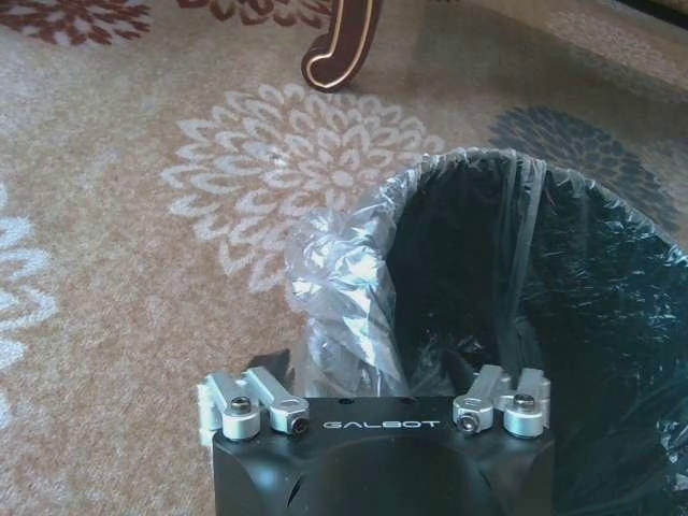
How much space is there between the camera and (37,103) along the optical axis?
0.523 metres

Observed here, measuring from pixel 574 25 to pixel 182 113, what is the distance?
1.202 metres

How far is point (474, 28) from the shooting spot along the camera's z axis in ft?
3.326

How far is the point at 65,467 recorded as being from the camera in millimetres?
324

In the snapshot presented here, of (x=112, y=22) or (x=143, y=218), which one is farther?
(x=112, y=22)

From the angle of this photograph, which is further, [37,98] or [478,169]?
[37,98]

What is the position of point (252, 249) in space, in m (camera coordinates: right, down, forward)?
(-0.109, -0.016, 0.484)

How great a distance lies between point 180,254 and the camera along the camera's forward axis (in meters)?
0.457

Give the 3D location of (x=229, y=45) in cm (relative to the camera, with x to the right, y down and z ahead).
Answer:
(-19.7, -36.5, 70.3)

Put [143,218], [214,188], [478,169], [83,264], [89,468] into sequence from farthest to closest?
[214,188] → [143,218] → [83,264] → [89,468] → [478,169]

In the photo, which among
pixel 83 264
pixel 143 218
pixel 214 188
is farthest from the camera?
pixel 214 188

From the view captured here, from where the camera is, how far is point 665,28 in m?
1.451

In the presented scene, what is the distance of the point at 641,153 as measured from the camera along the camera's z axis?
0.876 metres

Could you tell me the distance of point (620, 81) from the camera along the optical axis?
1.076 metres

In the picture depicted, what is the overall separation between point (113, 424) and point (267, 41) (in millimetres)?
658

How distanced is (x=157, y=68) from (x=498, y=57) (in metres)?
0.731

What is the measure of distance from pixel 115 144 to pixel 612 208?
53.0 cm

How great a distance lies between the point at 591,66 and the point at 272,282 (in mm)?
1076

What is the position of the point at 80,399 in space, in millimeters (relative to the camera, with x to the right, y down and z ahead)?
(-224, 114, 353)

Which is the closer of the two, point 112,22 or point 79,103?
point 79,103

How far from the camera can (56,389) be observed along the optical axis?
0.352 metres

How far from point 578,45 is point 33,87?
124.5cm

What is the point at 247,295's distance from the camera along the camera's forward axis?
451mm
